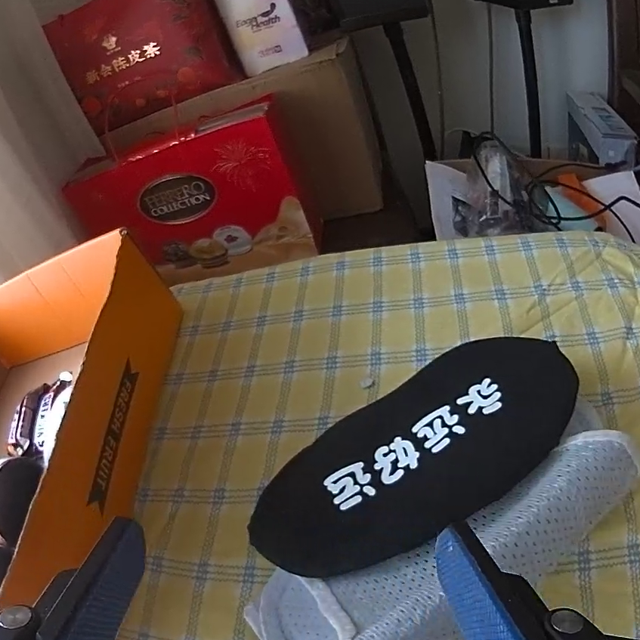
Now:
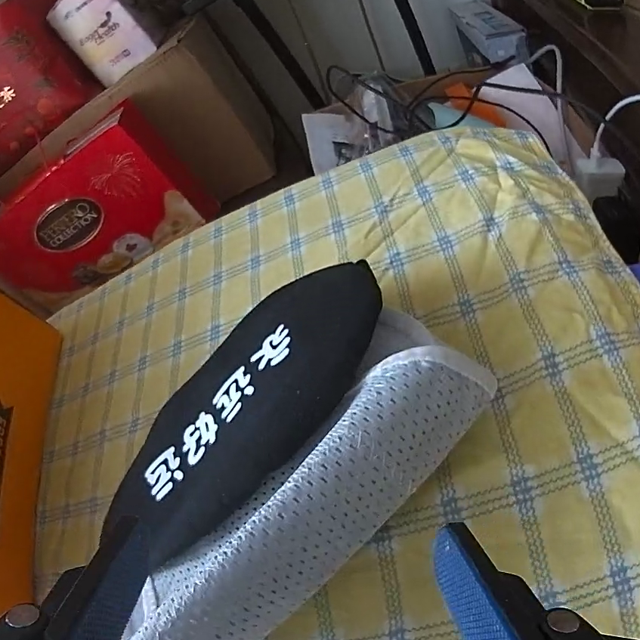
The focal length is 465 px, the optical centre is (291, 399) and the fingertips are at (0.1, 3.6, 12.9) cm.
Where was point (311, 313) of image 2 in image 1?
[525, 377]
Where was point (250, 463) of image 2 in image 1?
[459, 495]
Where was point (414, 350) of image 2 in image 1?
[608, 431]
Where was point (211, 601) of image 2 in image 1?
[426, 616]
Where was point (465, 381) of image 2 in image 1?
[631, 463]
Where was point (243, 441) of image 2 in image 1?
[451, 474]
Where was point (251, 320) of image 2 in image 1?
[448, 364]
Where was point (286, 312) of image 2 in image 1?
[492, 368]
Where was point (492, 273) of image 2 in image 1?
[628, 375]
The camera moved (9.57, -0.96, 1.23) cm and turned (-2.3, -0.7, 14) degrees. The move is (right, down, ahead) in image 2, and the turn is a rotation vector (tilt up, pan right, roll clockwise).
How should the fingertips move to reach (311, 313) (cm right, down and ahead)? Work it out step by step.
Same point in image 1: (525, 377)
Lens distortion: too large to triangulate
Estimated depth: about 18.7 cm
Right of the camera = (x - centre x) * depth / focal length = (311 - 291) * 18.7 / 465 = 0.8 cm
Down from the camera = (y - centre y) * depth / focal length = (313 - 399) * 18.7 / 465 = -3.5 cm
Offset = (right, down, depth) - fingertips = (0.8, -3.5, 18.7) - (0.1, 3.6, 12.9) = (0.7, -7.1, 5.8) cm
If I closed now, would that point be between the fingertips? no
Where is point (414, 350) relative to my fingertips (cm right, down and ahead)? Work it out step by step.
Same point in image 1: (608, 431)
Lens distortion: too large to triangulate
Estimated depth: about 15.0 cm
Right of the camera = (x - centre x) * depth / focal length = (414 - 291) * 15.0 / 465 = 4.0 cm
Down from the camera = (y - centre y) * depth / focal length = (350 - 399) * 15.0 / 465 = -1.6 cm
Offset = (right, down, depth) - fingertips = (4.0, -1.6, 15.0) - (0.1, 3.6, 12.9) = (3.9, -5.2, 2.1) cm
If I closed now, would that point be between the fingertips? no
